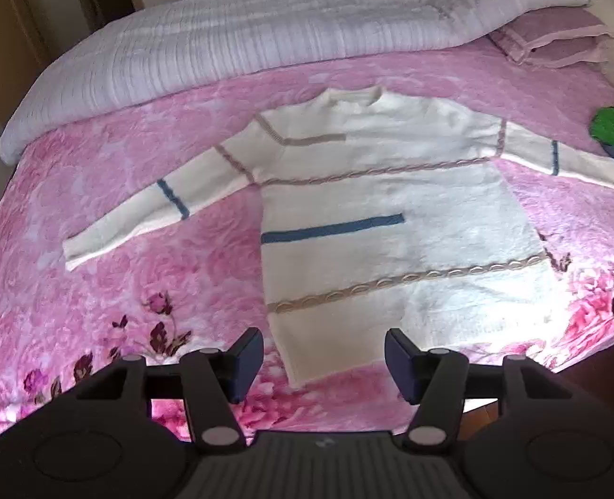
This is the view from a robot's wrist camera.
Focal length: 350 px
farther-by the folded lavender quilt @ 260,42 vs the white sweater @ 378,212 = 23.7cm
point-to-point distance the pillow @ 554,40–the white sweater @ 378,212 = 95.1cm
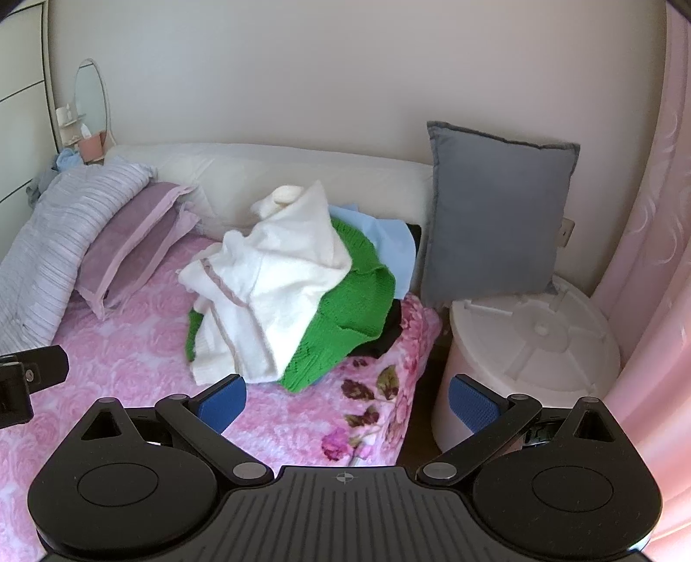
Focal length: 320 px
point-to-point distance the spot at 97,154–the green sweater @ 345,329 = 173.7cm
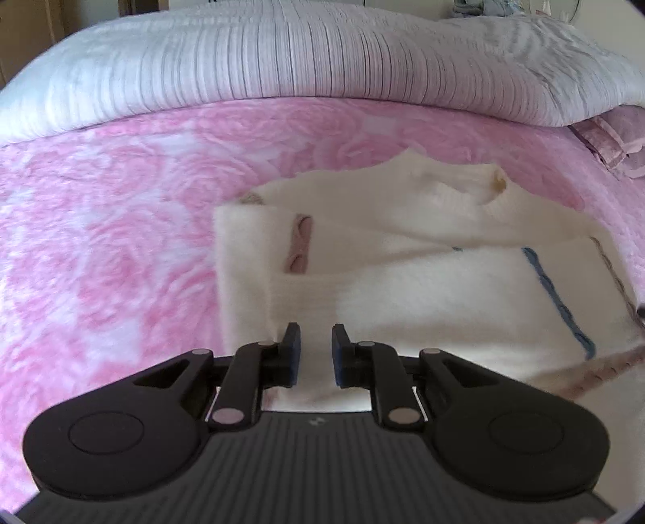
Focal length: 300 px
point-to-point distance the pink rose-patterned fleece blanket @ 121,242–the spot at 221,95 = 27.0cm
